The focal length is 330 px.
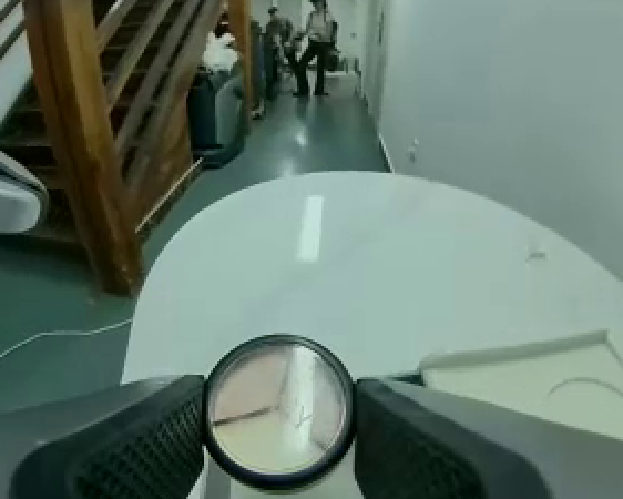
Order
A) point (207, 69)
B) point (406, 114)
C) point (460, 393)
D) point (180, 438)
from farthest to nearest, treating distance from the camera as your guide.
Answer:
point (207, 69)
point (406, 114)
point (460, 393)
point (180, 438)

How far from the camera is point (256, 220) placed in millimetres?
436

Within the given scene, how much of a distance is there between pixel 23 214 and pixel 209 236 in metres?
0.269

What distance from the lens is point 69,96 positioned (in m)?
0.834

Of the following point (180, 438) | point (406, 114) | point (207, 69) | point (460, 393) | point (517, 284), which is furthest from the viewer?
point (207, 69)

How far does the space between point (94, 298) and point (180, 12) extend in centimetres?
161.5

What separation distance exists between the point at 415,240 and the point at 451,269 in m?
0.061

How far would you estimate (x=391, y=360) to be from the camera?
0.272 m

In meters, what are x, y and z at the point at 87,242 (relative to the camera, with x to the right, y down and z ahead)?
(-0.928, -0.016, 1.220)

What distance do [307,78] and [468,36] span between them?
2.986 metres

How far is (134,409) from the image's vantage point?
67 millimetres

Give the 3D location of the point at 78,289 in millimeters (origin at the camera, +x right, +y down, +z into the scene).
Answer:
(-1096, 206, 1376)

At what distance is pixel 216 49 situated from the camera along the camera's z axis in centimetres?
211.5

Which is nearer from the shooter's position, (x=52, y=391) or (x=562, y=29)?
(x=562, y=29)

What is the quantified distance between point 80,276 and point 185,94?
1.302 metres

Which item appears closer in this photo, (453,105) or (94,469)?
(94,469)

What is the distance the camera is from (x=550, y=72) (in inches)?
21.27

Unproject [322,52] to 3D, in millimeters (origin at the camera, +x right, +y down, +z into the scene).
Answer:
(159, -2251, 3473)

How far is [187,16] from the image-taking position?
62.43 inches

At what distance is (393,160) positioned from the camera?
84.62 inches

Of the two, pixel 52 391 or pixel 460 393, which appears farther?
pixel 52 391

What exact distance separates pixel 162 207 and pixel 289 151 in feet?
3.951

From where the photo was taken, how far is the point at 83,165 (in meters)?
0.992
